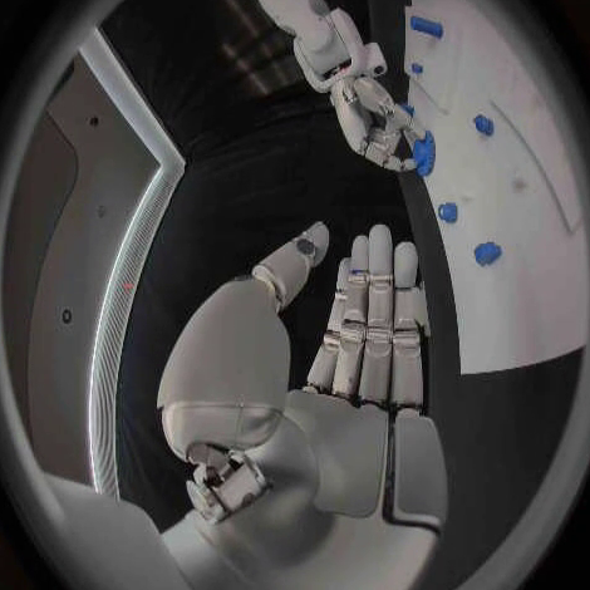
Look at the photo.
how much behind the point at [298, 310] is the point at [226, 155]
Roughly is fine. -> Around 55 cm.
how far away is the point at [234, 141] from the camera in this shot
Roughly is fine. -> Around 121 cm.
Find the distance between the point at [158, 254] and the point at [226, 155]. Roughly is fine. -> Around 82 cm.
